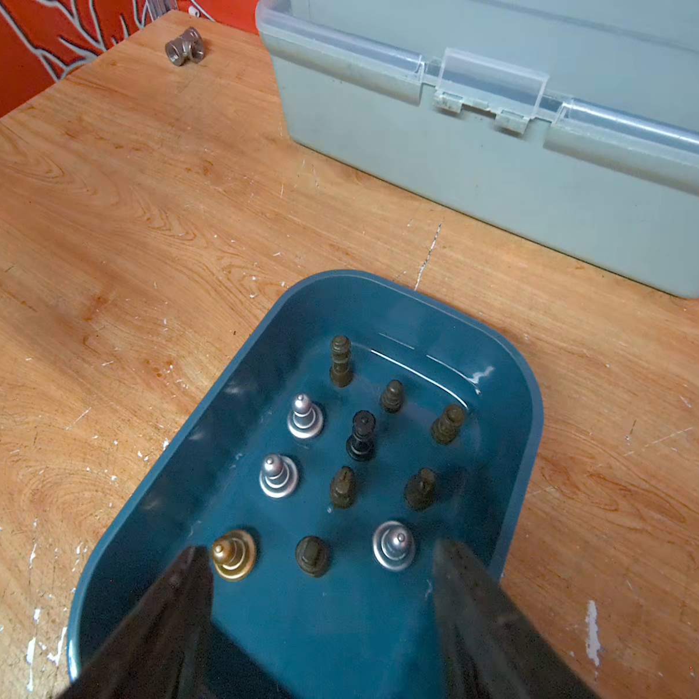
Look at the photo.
Query: If you want to line up with the teal storage box at pixel [657, 137], is it a left or a right move?
Result: right
Query: Is moving up or moving down in the wrist cam view what aims the gripper at the teal storage box at pixel [657, 137]?
Result: up
